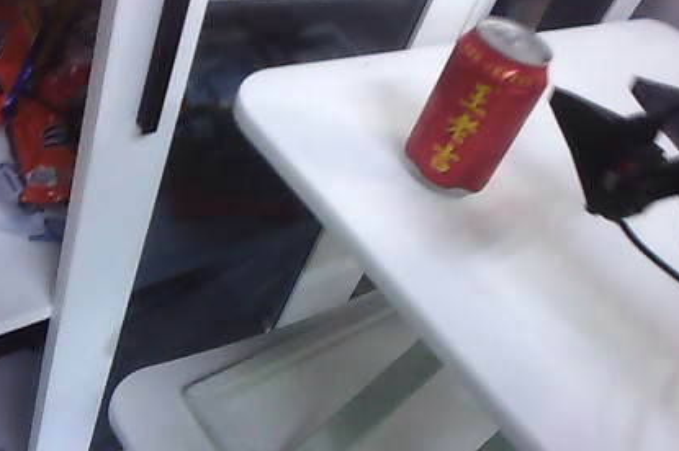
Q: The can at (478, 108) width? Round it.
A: 6 centimeters
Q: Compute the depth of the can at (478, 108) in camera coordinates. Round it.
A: 47 centimeters
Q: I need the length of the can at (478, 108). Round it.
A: 12 centimeters
